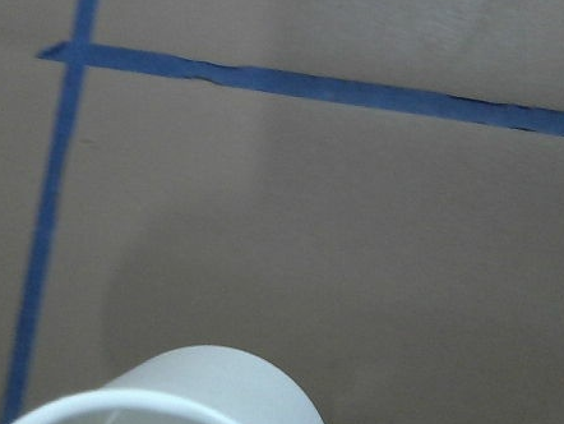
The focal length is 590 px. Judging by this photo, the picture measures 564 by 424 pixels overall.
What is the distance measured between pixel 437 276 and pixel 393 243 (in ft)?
0.07

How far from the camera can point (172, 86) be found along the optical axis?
0.833ft

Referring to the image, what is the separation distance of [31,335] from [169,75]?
0.13 m

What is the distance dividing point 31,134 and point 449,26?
0.18m

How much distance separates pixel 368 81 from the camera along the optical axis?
0.799 ft

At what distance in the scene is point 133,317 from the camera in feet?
0.81

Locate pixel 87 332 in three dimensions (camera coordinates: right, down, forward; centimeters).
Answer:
(-8.3, 5.2, 25.0)

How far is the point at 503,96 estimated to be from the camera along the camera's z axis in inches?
9.29

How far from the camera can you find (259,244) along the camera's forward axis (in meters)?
0.24

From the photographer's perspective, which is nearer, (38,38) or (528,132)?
(528,132)

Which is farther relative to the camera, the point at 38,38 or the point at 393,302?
the point at 38,38

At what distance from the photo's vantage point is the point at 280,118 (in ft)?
0.81

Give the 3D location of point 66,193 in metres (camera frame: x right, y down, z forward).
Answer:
(-0.094, -0.008, 0.256)

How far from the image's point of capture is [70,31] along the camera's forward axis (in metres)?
0.26

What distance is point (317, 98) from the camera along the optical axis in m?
0.25

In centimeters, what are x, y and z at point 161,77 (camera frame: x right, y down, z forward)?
(-5.2, -5.8, 25.5)

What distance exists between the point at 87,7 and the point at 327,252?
0.15m

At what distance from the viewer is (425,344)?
0.23 metres

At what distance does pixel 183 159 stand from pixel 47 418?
134 mm

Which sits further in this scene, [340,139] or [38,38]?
[38,38]

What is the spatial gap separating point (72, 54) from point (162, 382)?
16.3 cm
